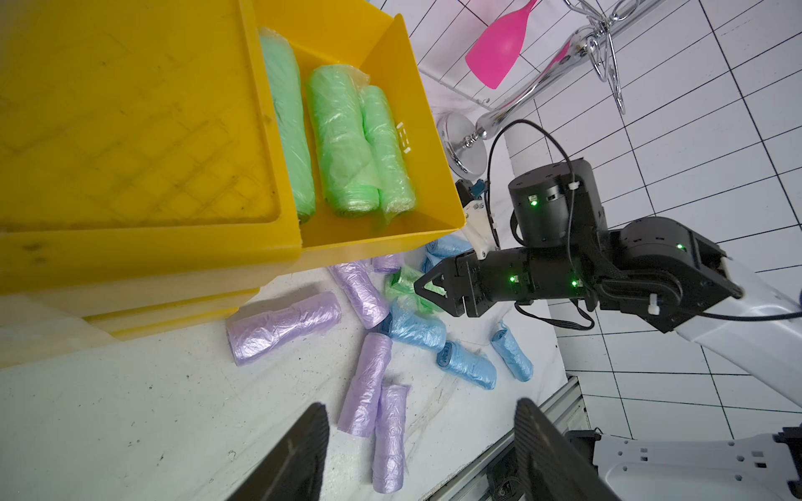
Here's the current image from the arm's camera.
* **the light green roll at [397, 193] fingertip range (centimetres):** 16.2
